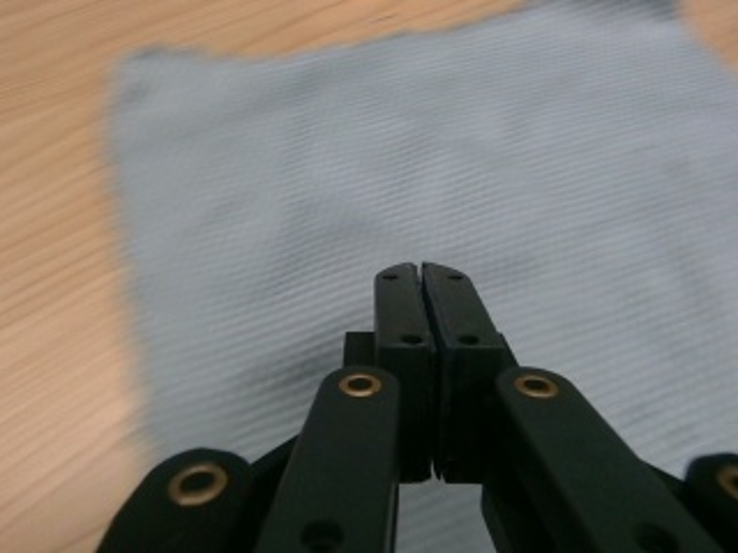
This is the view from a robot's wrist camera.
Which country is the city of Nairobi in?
Kenya

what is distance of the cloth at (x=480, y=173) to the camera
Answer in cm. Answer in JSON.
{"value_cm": 16.9}

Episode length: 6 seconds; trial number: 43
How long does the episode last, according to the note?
6 seconds

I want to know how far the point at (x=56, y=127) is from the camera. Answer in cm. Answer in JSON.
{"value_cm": 17.3}

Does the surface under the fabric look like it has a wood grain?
Yes, it does

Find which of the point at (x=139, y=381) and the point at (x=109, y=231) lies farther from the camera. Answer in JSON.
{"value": "point at (x=109, y=231)"}

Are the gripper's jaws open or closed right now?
Closed

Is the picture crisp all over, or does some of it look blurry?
The background looks blurry

